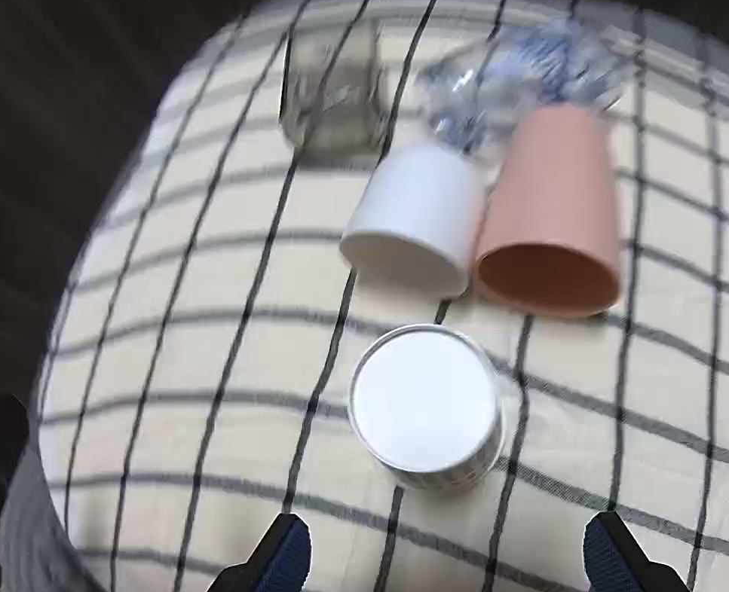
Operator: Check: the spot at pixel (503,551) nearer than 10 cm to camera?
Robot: no
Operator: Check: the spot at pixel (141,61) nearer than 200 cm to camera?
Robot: yes
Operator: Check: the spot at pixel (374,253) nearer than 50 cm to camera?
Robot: yes
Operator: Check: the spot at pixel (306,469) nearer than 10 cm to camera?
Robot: no
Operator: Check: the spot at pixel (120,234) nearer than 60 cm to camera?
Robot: yes
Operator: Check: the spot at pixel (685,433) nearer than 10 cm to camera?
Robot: no
